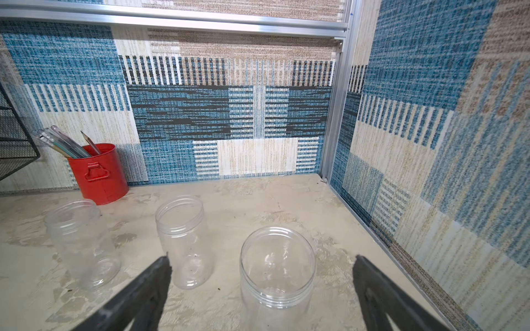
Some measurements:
Horizontally, the wider jar at column 179, row 216 is offset from the gripper to the left.
Looking down the gripper's axis, the fingertips are behind the wider jar at column 179, row 216 by 0.135 m.
